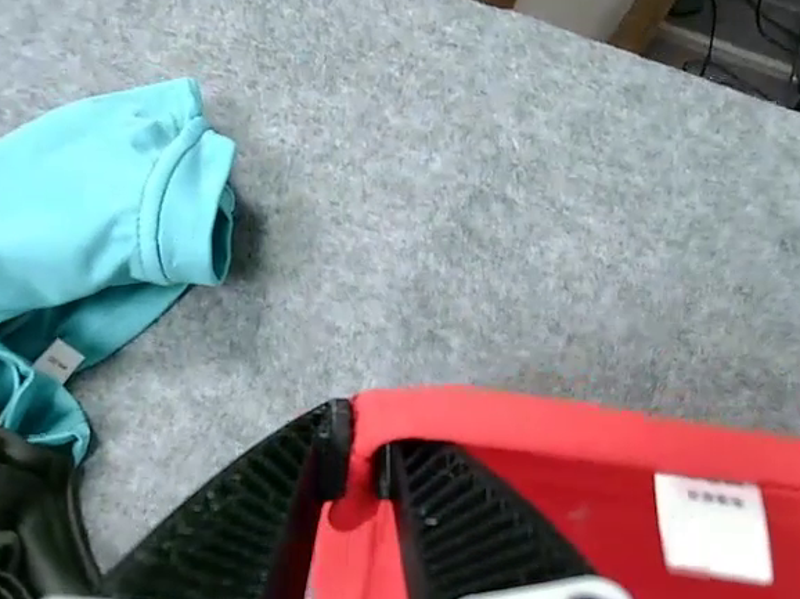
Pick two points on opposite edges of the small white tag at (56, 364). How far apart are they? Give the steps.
True size: about 1.3 cm
Endpoints: (48, 374), (71, 348)
Size in the image = sqrt((71 - 48)^2 + (374 - 348)^2) = 35 px
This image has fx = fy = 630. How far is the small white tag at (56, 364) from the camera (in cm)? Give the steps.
Depth = focal length * true size / size in the image = 630 * 1.3 / 35 = 23.4 cm
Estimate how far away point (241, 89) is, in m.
0.30
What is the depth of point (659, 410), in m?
0.27
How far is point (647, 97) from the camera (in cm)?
29.9
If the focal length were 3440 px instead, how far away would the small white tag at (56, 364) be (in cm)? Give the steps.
Depth = focal length * true size / size in the image = 3440 * 1.3 / 35 = 127.8 cm
